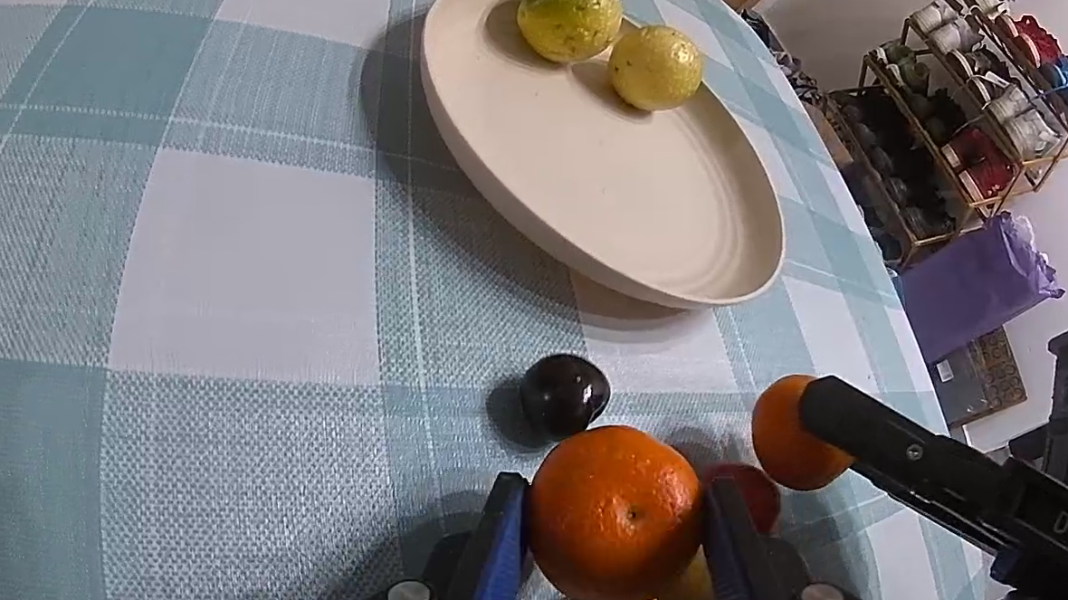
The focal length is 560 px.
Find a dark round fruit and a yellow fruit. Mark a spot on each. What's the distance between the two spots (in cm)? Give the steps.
Dark round fruit: pixel (563, 394), depth ~ 16.9 cm
Yellow fruit: pixel (567, 18), depth ~ 24.4 cm
Gap in the image plane ~ 17.9 cm
Depth gap = 24.4 - 16.9 = 7.5 cm
Total distance = sqrt(gap in the image plane**2 + depth gap**2) = sqrt(17.9**2 + 7.5**2) = 19.4 cm
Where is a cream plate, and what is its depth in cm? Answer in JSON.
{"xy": [663, 205], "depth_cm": 28.0}
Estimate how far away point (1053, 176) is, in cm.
140.3
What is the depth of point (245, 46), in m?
0.17
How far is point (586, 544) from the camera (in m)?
0.11
